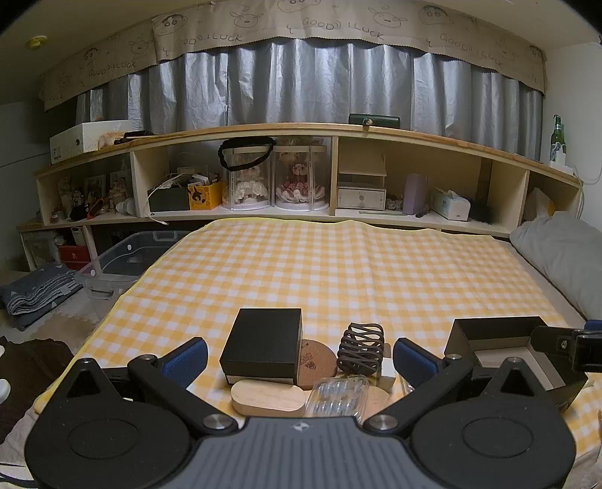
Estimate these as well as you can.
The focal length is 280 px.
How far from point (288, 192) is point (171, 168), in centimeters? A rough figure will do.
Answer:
approx 56 cm
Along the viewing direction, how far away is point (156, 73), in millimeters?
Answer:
It's about 885 mm away.
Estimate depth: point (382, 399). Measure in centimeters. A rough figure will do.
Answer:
Its depth is about 32 cm.
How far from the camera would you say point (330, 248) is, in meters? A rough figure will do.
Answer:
It's roughly 0.71 m from the lens.
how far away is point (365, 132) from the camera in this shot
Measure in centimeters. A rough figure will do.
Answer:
I'd estimate 71 cm.
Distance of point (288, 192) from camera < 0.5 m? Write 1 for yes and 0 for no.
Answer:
0
